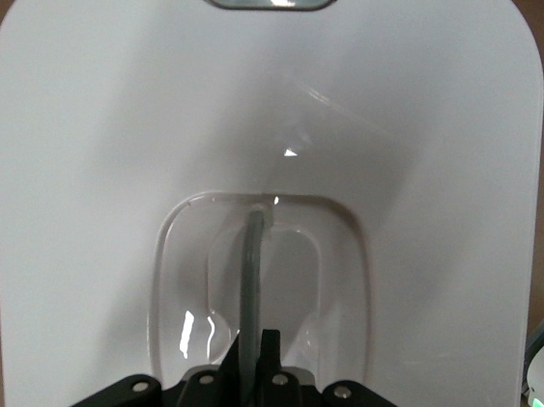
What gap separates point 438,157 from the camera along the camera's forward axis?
203 mm

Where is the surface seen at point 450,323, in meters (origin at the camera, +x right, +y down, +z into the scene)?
(0.105, 0.070, 0.214)

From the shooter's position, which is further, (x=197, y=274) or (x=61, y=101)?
(x=197, y=274)

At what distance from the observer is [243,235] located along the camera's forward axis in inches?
8.19

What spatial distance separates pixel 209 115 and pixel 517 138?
16.1 centimetres

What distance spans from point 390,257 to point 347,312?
42 mm

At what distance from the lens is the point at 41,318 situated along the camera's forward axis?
0.200 m

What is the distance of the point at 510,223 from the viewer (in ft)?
0.656

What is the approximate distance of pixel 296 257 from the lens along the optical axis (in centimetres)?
21.4

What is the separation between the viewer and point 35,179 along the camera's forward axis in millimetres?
193

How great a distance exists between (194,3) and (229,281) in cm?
14.3

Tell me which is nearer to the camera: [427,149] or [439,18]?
[439,18]

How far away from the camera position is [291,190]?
21.4 cm

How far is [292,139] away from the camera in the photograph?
0.206 metres

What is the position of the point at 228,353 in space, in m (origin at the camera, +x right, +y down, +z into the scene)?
(-0.016, 0.056, 0.138)

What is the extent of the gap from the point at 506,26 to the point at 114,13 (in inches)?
7.34

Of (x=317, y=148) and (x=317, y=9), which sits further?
(x=317, y=148)

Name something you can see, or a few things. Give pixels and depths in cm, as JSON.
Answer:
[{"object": "handle", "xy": [253, 264], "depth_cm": 16.2}]
